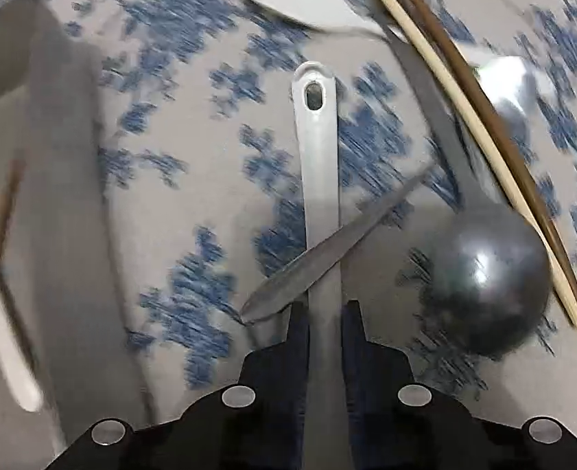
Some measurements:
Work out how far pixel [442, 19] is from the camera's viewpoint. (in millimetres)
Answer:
170mm
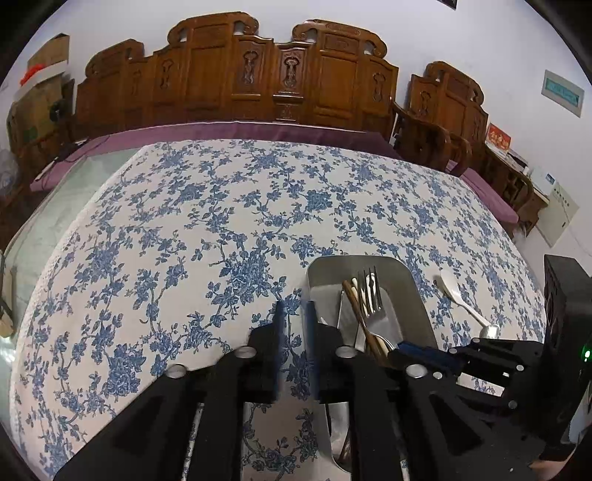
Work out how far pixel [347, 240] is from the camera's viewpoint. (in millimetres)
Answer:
334mm
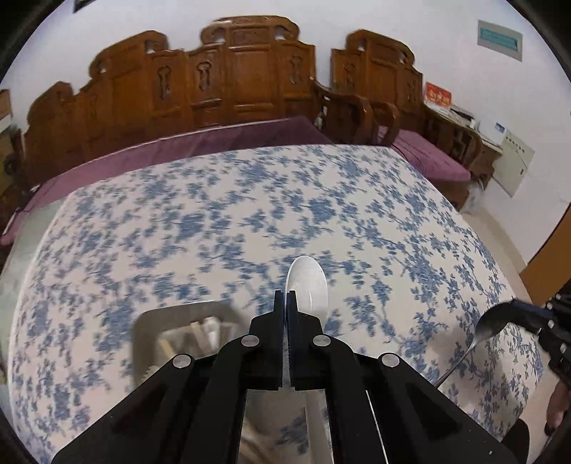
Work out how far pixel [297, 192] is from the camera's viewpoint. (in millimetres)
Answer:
418mm
